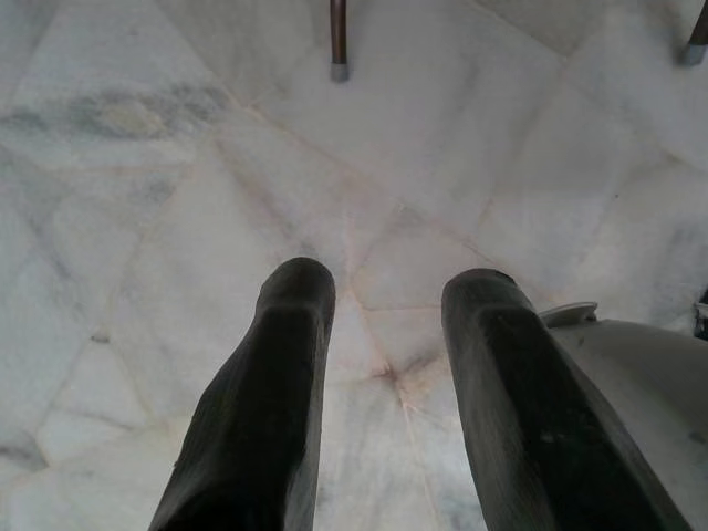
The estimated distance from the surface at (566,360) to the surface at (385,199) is 0.565 m.
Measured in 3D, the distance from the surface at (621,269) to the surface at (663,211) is 0.093 m.
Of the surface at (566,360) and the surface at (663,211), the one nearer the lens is the surface at (566,360).
